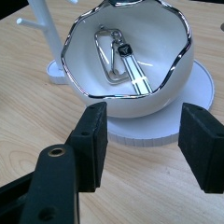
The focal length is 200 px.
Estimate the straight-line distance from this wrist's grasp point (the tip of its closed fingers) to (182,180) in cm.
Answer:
11.1

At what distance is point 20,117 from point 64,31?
0.238m

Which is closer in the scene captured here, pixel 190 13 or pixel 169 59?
pixel 169 59

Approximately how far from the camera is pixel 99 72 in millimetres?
264

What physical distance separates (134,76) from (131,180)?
10.8 cm

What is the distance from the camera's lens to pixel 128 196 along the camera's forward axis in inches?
7.54

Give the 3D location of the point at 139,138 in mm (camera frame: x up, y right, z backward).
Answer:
(-28, 30, -214)

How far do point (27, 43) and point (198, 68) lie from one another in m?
0.350

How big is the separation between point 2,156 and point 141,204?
17.7cm

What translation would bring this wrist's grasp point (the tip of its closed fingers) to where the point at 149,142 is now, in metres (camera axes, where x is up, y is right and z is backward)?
(-0.026, 0.023, -0.103)

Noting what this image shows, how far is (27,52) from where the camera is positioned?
0.412 meters

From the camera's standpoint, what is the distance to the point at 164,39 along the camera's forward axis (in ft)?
0.790

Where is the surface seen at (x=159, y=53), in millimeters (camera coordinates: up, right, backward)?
(76, 61, -259)

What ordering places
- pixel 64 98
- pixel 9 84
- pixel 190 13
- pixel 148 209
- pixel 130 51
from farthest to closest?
pixel 190 13 > pixel 9 84 > pixel 64 98 > pixel 130 51 > pixel 148 209

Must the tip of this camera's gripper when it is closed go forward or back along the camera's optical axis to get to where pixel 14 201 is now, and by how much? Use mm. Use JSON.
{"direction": "back", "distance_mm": 44}

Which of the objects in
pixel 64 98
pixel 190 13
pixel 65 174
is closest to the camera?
pixel 65 174

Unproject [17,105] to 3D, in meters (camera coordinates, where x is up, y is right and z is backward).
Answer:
(0.009, -0.140, -0.311)

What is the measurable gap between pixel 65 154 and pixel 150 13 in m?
0.202

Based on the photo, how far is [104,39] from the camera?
9.91 inches

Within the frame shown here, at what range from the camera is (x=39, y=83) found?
0.336 m

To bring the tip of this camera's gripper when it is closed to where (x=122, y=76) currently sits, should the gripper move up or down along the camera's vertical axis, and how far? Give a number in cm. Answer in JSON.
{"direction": "up", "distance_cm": 5.2}

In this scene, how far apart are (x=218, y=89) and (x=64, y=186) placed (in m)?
0.253

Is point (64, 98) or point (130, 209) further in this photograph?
point (64, 98)

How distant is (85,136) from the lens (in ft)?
0.247

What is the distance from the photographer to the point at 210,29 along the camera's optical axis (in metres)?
0.347

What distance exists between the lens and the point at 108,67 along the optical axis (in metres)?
0.258

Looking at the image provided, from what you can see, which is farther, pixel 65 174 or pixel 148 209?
pixel 148 209
